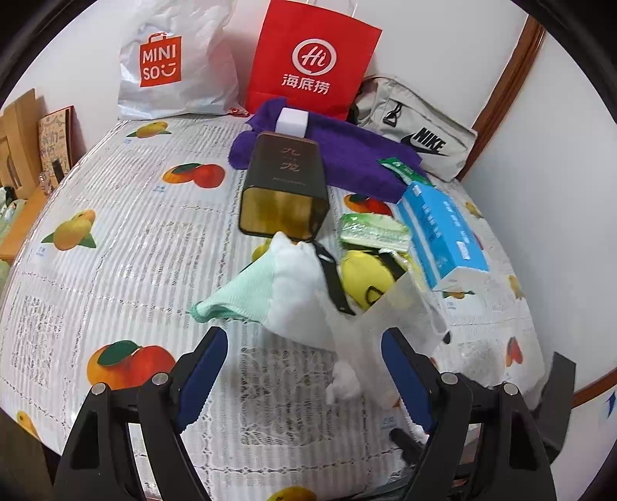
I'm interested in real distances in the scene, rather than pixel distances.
- the spot at pixel (148,226) / the spot at pixel (434,232) distance: 33.0cm
- depth to the spot at pixel (311,330): 18.0cm
- distance camera to the spot at pixel (302,307): 18.1cm
- the spot at pixel (434,232) z distance from camera: 26.5cm
- measured depth of the spot at pixel (424,368): 7.7cm
- the spot at pixel (148,226) camera distance: 20.3cm
